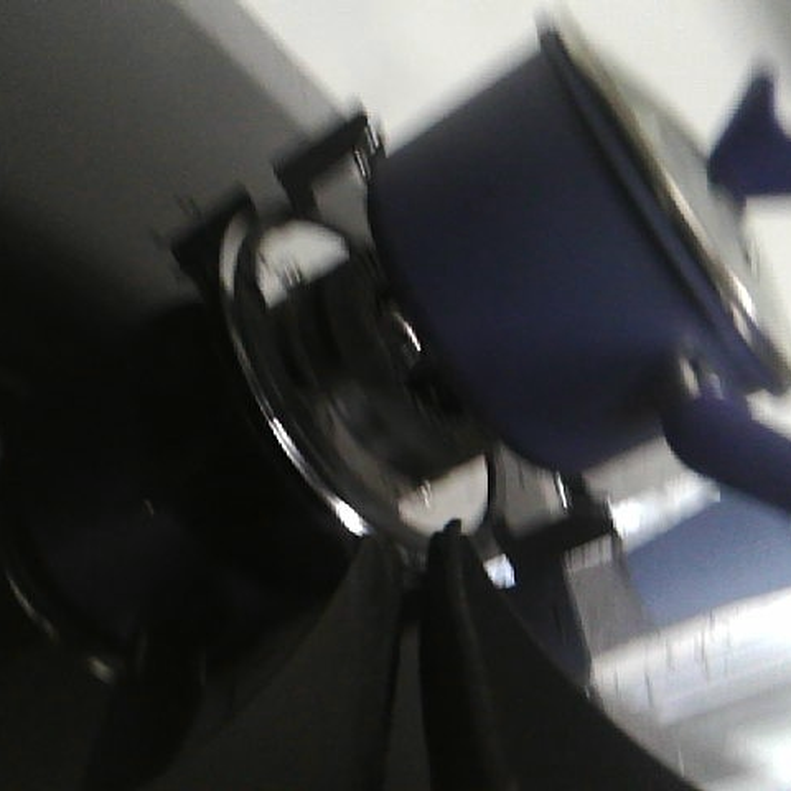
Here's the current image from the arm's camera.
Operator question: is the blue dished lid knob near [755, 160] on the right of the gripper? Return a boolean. True
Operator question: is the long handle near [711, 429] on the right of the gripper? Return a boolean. True
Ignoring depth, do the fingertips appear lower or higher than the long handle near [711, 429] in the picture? In the picture, the fingertips appear lower than the long handle near [711, 429].
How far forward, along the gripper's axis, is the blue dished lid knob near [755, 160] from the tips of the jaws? Close to 18.7 centimetres.
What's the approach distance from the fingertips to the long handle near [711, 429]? The long handle near [711, 429] is 10.3 centimetres ahead.
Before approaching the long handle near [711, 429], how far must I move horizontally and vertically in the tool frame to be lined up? It's 8.1 centimetres to the right and 2.3 centimetres down in the gripper's frame.
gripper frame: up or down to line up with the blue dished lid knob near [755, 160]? It's up in the gripper's frame.
